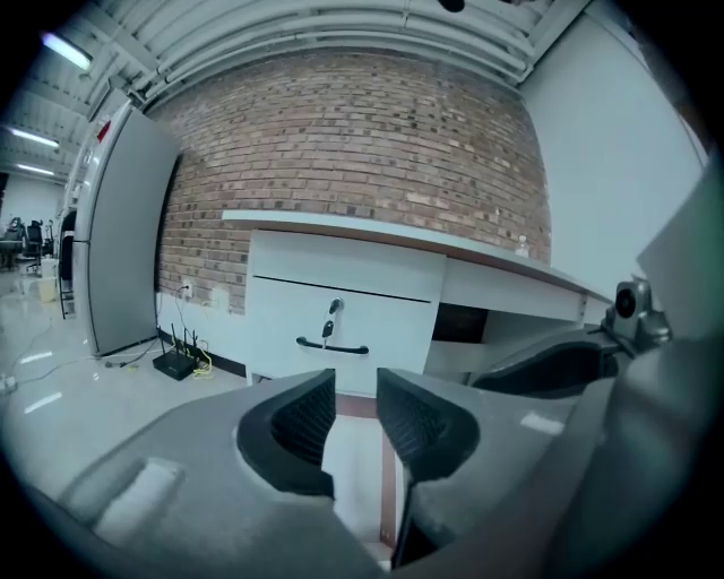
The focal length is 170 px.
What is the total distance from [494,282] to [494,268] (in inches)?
1.01

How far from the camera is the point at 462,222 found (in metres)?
0.772

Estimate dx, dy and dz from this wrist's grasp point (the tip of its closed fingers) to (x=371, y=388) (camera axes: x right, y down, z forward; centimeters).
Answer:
(1.6, 12.7, 16.6)

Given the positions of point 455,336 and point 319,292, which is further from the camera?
point 455,336

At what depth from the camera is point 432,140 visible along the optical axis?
73.4 cm

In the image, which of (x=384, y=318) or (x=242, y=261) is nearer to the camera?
(x=384, y=318)

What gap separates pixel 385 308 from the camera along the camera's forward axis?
26.4cm

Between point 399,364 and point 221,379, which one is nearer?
point 399,364

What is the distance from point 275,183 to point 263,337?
0.856 metres

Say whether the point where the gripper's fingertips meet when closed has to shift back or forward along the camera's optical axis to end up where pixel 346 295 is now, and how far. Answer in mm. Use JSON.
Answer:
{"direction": "forward", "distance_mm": 153}

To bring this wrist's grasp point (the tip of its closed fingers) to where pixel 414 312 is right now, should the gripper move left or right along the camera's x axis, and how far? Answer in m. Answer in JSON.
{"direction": "right", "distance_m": 0.083}

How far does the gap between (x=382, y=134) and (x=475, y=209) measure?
0.646 m

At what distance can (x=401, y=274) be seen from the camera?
26.0 centimetres

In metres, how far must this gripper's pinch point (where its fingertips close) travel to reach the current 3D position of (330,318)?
0.164

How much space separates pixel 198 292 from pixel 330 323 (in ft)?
3.708

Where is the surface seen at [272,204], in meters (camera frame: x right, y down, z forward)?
(-0.446, -0.430, 0.787)

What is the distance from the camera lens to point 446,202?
2.514ft

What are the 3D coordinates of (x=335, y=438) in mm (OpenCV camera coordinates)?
(-48, 326, 294)

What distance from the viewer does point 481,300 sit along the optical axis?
27.5 cm

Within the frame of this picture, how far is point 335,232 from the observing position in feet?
0.756

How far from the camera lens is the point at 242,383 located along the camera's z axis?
758 mm

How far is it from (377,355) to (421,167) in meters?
0.924

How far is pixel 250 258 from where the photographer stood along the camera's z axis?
26.3 cm

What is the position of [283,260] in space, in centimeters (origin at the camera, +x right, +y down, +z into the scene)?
(-12.0, -4.2, 26.2)

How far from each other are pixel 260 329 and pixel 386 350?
0.712ft
